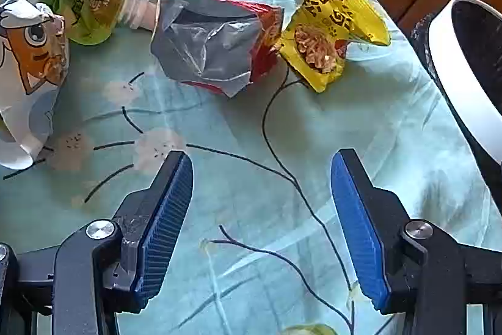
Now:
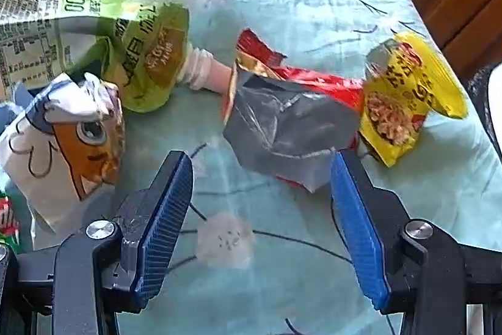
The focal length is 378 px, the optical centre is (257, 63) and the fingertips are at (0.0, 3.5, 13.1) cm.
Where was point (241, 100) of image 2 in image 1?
[174, 35]
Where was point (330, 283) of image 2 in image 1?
[263, 194]
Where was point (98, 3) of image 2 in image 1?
out of view
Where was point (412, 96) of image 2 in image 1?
[330, 22]
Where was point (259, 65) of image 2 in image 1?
out of view
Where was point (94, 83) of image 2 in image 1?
[40, 8]
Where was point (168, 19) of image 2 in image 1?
out of view
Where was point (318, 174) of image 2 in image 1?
[237, 84]
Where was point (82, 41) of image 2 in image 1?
out of view
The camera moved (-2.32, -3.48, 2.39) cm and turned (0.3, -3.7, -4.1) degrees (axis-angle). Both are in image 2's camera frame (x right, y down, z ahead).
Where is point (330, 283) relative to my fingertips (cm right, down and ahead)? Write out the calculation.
In image 1: (263, 194)
Lens distortion: too large to triangulate
Estimated depth ≈ 14.5 cm
Right of the camera ≈ 3.2 cm
Down from the camera ≈ 9.8 cm
From the fingertips = (right, down, depth) - fingertips = (3.2, 9.8, 14.5) - (0.0, 3.5, 13.1) = (3.2, 6.3, 1.4) cm
Between the fingers? no
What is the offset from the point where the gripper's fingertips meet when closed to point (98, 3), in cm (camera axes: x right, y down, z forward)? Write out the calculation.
In image 1: out of view, so can't triangulate
Estimated depth ≈ 15.8 cm
Right of the camera ≈ -7.2 cm
Down from the camera ≈ -2.7 cm
From the fingertips = (right, down, depth) - fingertips = (-7.2, -2.7, 15.8) - (0.0, 3.5, 13.1) = (-7.2, -6.2, 2.7) cm
Between the fingers? no
